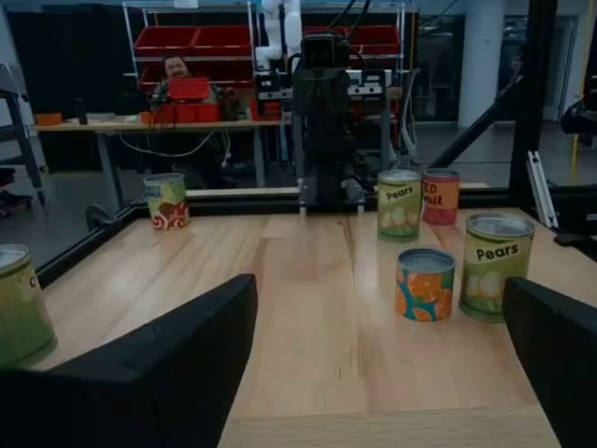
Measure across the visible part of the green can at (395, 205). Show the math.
Physical span ≈ 6.5 cm
Opposite edges: (378, 205), (421, 205)
Span in the image = 421 − 378 = 43 px
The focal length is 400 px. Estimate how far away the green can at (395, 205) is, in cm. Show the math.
Distance from the camera = focal length × physical span / span in the image = 400 × 6.5 / 43 = 60.5 cm
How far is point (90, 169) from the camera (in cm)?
475.4
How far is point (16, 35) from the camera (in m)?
3.863
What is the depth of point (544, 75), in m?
0.693
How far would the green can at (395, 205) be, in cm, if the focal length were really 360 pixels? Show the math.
Distance from the camera = focal length × physical span / span in the image = 360 × 6.5 / 43 = 54.4 cm
